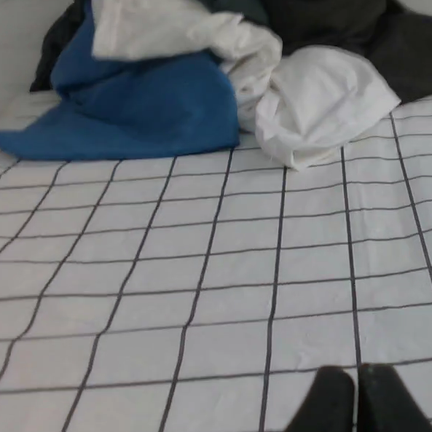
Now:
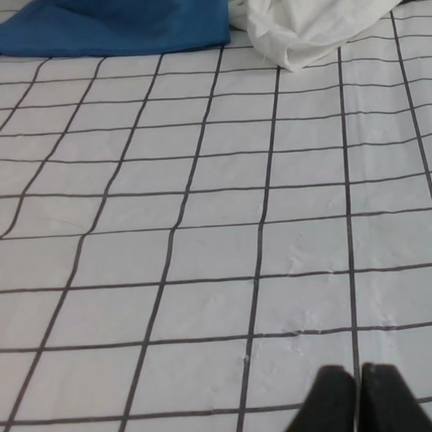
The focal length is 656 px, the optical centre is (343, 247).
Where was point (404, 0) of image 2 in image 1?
[402, 102]
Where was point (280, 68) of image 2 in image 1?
[287, 168]
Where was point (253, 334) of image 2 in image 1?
[263, 430]
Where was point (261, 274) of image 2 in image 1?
[271, 370]
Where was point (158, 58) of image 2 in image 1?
[172, 160]
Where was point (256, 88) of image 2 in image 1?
[264, 187]
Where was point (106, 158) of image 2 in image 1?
[121, 258]
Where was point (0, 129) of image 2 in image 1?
[20, 231]
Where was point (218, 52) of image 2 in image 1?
[228, 154]
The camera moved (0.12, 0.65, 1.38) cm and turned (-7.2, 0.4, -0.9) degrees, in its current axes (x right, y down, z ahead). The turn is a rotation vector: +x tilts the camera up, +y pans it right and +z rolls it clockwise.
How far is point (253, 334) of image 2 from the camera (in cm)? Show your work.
In image 1: (263, 430)
Lens distortion: small
Corrected for the turn = (263, 430) rotated by (7.2, -0.4, 0.9) degrees = (258, 343)
Shift in y = 343 − 334 = 9 px, too small to triangulate
Depth by eye ≈ 29.8 cm
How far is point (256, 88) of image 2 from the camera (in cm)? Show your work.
In image 1: (264, 187)
Lens distortion: small
Corrected for the turn = (264, 187) rotated by (7.2, -0.4, 0.9) degrees = (259, 101)
Shift in y = 101 − 88 = 13 px
Pixels from centre = 101 − 247 = -146 px
Depth = (focal length × move down − pixels from centre × move ahead) ÷ shift = (656 × 0.65 − (-146) × 1.38) ÷ 13 = (426.4 − (-201.48)) ÷ 13 = 627.88 ÷ 13 = 48.3 cm
